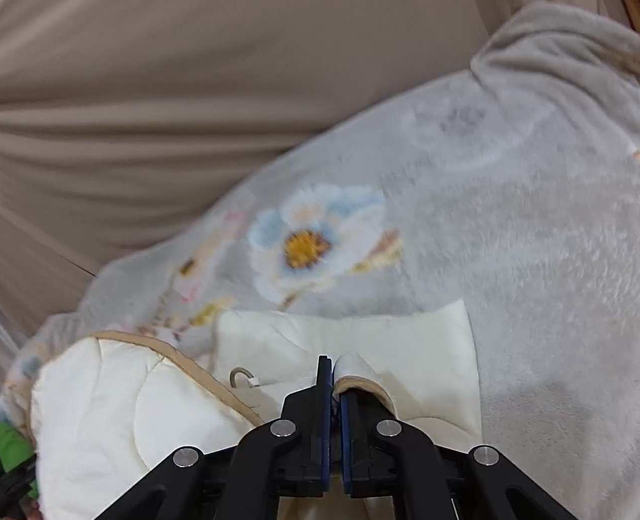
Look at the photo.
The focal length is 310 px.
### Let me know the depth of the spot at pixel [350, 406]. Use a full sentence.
The spot at pixel [350, 406] appears at a camera distance of 0.087 m.

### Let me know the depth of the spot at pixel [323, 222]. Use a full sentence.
The spot at pixel [323, 222] appears at a camera distance of 0.350 m.

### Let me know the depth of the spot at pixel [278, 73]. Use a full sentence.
The spot at pixel [278, 73] appears at a camera distance of 0.404 m.

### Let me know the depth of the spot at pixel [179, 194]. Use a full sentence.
The spot at pixel [179, 194] appears at a camera distance of 0.537 m.

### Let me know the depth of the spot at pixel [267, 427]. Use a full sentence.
The spot at pixel [267, 427] appears at a camera distance of 0.074 m.

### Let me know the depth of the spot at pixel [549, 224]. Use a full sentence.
The spot at pixel [549, 224] appears at a camera distance of 0.199 m.

